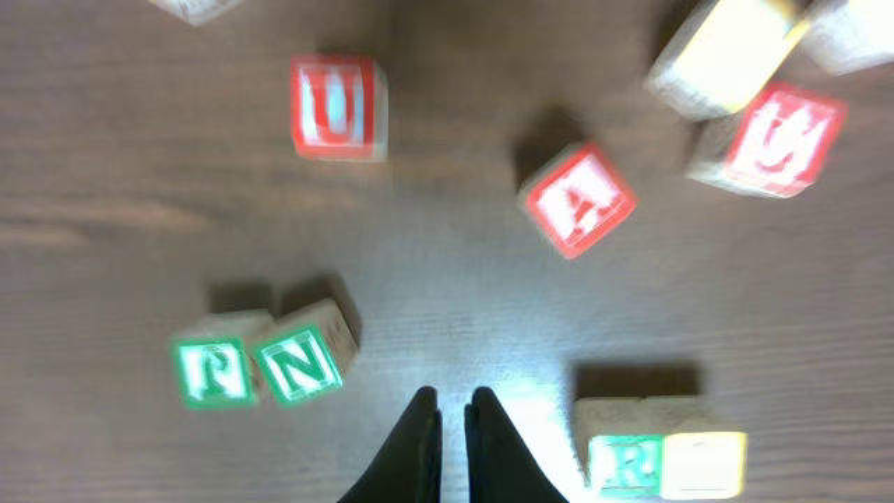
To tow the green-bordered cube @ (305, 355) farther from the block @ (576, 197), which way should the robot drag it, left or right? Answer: left
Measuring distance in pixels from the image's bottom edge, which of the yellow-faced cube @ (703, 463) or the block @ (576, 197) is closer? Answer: the yellow-faced cube
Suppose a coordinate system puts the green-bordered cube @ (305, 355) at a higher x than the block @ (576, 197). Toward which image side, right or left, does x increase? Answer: left
